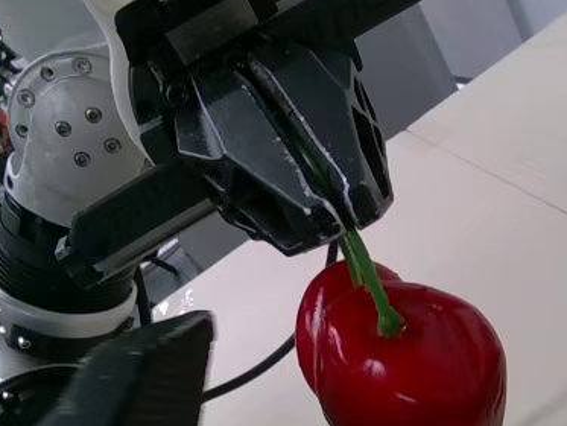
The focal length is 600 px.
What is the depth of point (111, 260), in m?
0.14
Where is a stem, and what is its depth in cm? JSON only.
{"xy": [389, 321], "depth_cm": 9.5}
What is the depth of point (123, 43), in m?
0.13
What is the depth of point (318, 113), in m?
0.10
